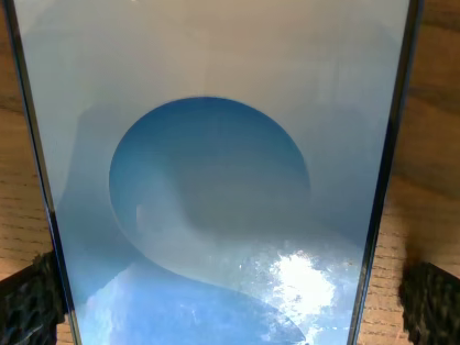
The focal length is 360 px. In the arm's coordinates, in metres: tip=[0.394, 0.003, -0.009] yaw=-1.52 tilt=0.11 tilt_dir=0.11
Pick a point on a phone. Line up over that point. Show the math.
Phone: pixel (215, 67)
Where the gripper would land: (232, 282)
Offset right in the image ≈ -0.003 m
Offset up in the image ≈ 0.057 m
Image right, in the arm's axes = (cos(yaw), sin(yaw)) = (cos(-1.52), sin(-1.52)) = (0.051, -0.999)
Image up, in the arm's axes = (-sin(yaw), cos(yaw)) = (0.999, 0.051)
Move = offset right · image right + offset up · image up = -0.003 · (0.051, -0.999) + 0.057 · (0.999, 0.051) = (0.057, 0.006) m
Target = tip + move = (0.394, 0.003) + (0.057, 0.006) = (0.451, 0.009) m
Distance to move = √(0.057² + 0.006²) = 0.057 m
Lined up already (within 0.02 m)? 0.057 ≥ 0.02, so no
